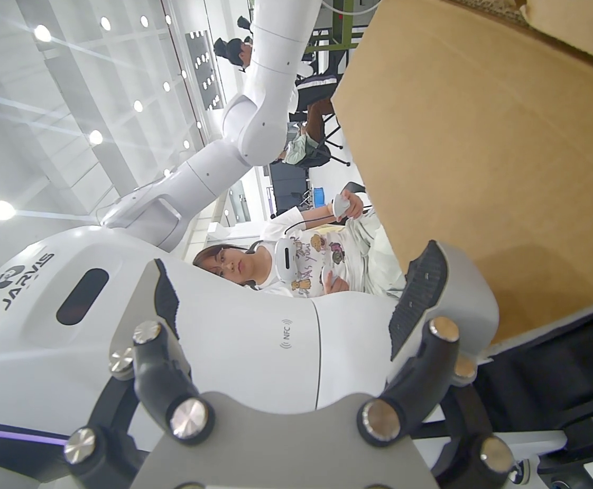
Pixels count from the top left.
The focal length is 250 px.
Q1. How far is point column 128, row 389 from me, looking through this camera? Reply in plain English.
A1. The range from the camera to point column 128, row 389 is 7.5 centimeters.

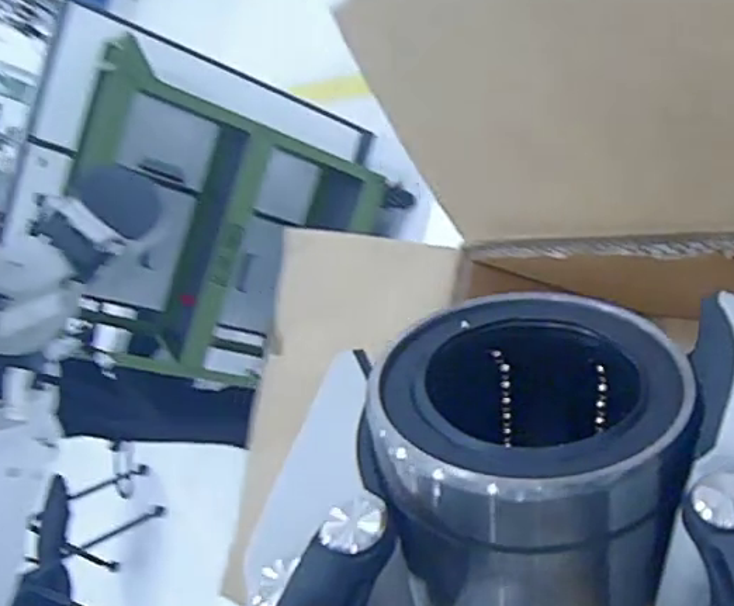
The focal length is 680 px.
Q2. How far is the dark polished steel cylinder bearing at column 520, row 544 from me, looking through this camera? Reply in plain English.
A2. The range from the camera to the dark polished steel cylinder bearing at column 520, row 544 is 8.8 centimeters.

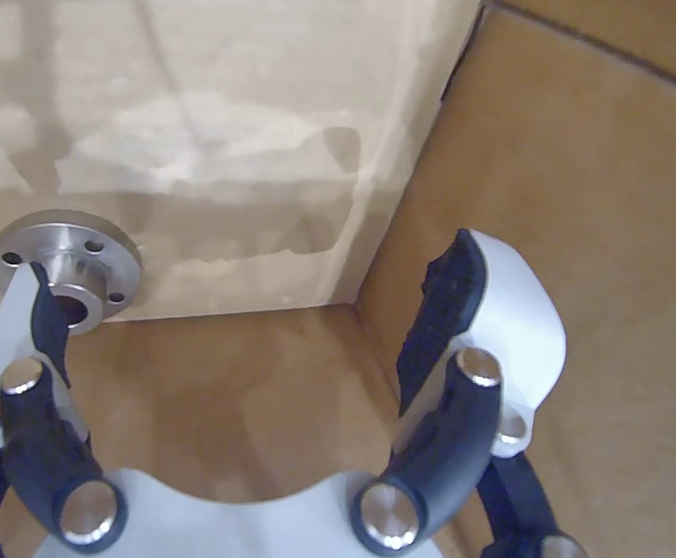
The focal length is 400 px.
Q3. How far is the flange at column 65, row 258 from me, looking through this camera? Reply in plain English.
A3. The range from the camera to the flange at column 65, row 258 is 12.7 centimeters.

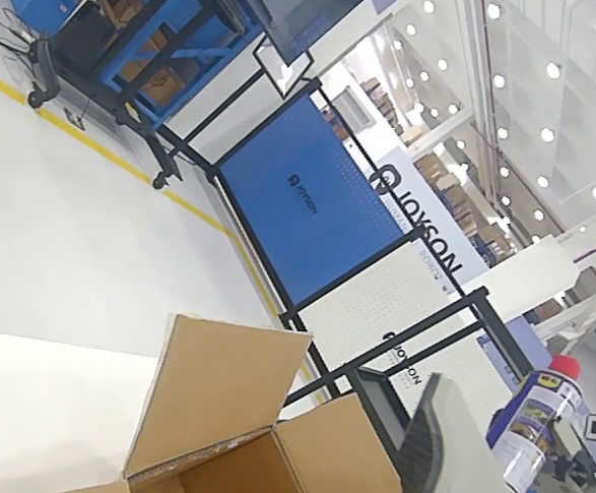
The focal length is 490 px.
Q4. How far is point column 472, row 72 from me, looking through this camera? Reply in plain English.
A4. The range from the camera to point column 472, row 72 is 629.6 centimeters.

